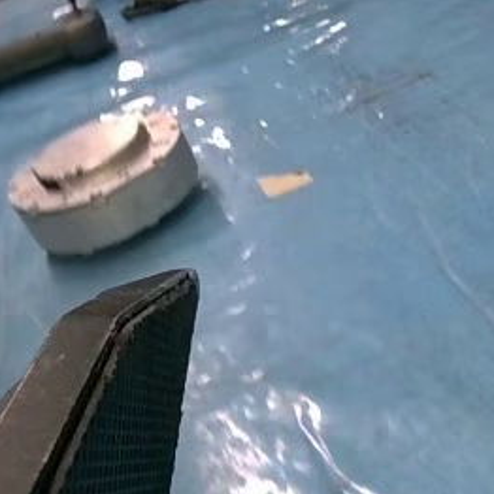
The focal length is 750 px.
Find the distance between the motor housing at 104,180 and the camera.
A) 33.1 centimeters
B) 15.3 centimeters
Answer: A
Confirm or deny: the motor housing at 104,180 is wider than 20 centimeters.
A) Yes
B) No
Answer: B
